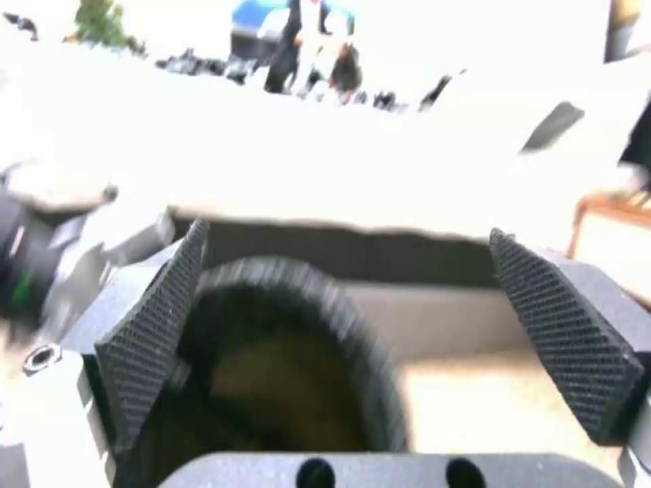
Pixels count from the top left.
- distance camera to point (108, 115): 28 in.
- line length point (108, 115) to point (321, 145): 19 in.
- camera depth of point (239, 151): 31 in.
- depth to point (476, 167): 36 in.
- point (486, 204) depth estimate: 38 in.
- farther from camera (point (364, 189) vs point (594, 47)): Point (594, 47).
